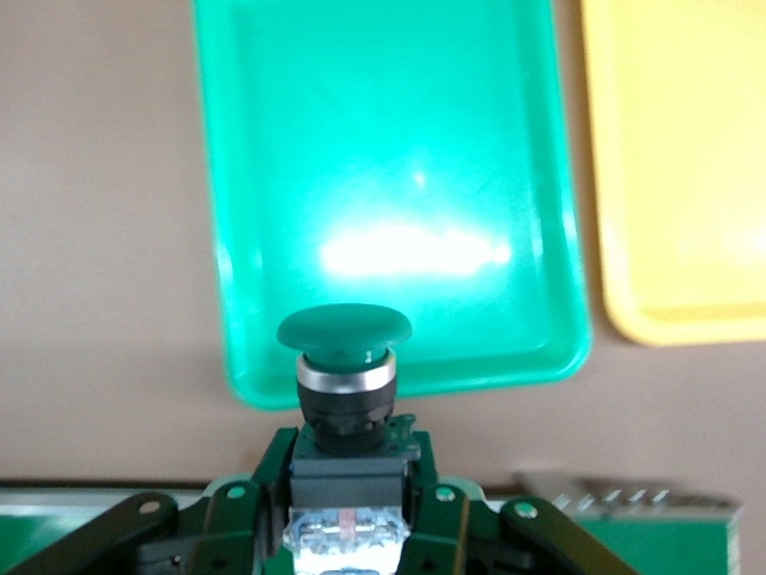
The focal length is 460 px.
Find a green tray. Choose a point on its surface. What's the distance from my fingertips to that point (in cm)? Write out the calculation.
Where the fingertips would meet: pixel (355, 458), depth ≈ 16.4 cm
Green tray: pixel (389, 162), depth ≈ 34.5 cm
Forward = object depth - fingertip depth = 34.5 - 16.4 = 18.1 cm
Right of the fingertips ≈ 1.3 cm
Down from the fingertips ≈ -15.4 cm
Straight-line distance = √(forward² + right² + down²) = √(18.1² + 1.3² + (-15.4)²) = 23.8 cm
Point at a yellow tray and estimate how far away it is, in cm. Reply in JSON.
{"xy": [676, 68], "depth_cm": 34.1}
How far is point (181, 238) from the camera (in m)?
0.348
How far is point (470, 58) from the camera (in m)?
0.345
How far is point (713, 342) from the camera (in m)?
0.337
